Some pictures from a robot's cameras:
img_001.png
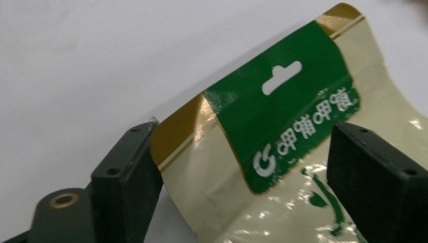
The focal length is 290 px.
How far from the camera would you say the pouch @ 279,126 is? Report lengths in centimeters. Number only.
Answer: 11.7
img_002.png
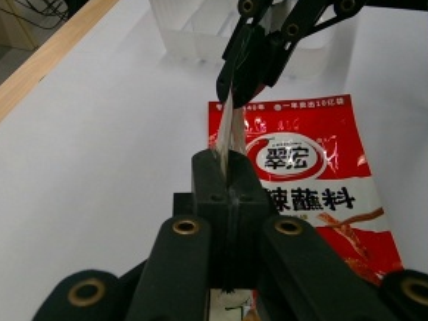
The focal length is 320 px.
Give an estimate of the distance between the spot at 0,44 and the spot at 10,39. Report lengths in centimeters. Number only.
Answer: 11.9
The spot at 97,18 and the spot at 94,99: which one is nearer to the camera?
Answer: spot at 94,99
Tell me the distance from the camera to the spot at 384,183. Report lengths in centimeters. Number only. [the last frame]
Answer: 31.4
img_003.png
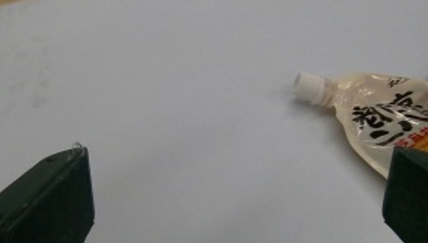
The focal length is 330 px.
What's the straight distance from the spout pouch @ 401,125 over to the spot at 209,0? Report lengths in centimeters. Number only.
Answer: 22.7
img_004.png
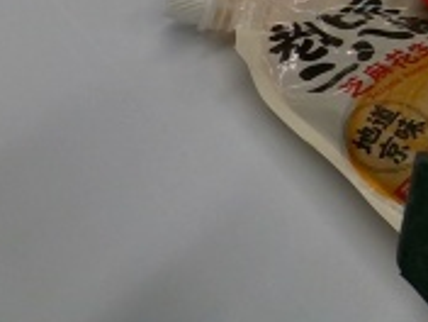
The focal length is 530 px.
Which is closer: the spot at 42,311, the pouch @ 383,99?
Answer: spot at 42,311
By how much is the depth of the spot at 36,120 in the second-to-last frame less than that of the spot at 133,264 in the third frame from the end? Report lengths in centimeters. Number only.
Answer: 5.6
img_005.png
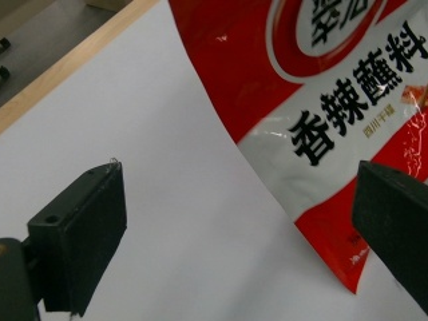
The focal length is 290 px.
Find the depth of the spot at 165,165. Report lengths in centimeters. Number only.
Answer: 26.5
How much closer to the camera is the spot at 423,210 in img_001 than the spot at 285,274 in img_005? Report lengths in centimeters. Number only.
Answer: 12.8
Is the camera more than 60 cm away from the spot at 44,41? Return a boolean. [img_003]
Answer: False
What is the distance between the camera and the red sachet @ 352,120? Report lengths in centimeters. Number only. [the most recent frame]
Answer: 16.5
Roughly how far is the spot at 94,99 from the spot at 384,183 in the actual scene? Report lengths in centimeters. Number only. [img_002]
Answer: 34.8
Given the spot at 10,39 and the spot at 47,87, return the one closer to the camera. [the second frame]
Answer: spot at 47,87
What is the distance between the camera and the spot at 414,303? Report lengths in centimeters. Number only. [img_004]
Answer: 15.7
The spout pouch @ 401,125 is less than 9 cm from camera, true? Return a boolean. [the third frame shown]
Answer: False
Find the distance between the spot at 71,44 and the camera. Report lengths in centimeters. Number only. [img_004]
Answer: 20.8
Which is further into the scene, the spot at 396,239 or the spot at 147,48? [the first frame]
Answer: spot at 147,48
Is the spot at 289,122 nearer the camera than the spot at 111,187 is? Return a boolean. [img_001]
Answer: False
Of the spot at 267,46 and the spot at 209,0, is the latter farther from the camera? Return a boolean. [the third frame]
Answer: True
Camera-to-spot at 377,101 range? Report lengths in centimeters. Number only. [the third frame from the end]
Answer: 23.4
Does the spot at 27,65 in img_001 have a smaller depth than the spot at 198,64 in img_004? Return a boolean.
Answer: True
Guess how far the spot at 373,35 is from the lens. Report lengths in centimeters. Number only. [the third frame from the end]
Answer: 30.2
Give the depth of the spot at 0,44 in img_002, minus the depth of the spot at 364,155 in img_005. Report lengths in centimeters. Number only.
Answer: 139.6
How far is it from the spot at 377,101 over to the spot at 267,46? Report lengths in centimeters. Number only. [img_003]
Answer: 10.3
